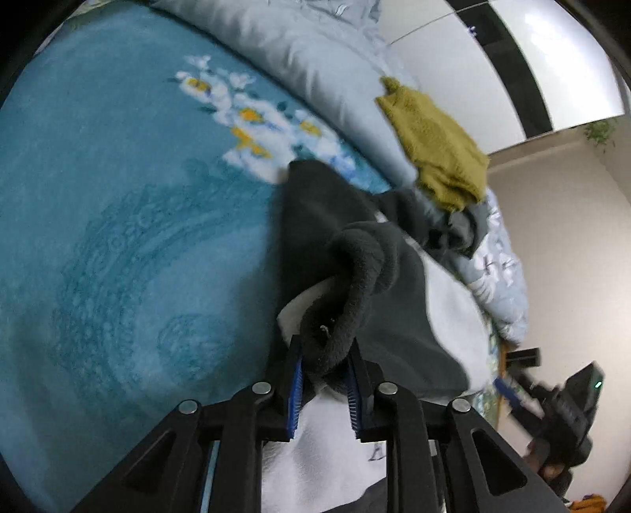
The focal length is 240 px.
Is point (231, 371) less than 6 cm from the camera? Format: JSON

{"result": false}

depth of point (200, 269)
Use cm. A rough figure will do. Format: JSON

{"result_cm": 13}

Could you estimate how far point (517, 249) is from the camera? Use cm. A rough figure will do. Format: JSON

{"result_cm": 187}

What's the range from the camera to point (309, 336)? Use cm. A rough figure will do. Format: JSON

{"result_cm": 12}

Work out how far point (310, 405) is from the camera's viewpoint. Use cm. A rough figure will do. Format: JSON

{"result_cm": 14}

What's the range from the camera to point (207, 369)? Use cm. A rough figure will do. Format: JSON

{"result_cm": 12}

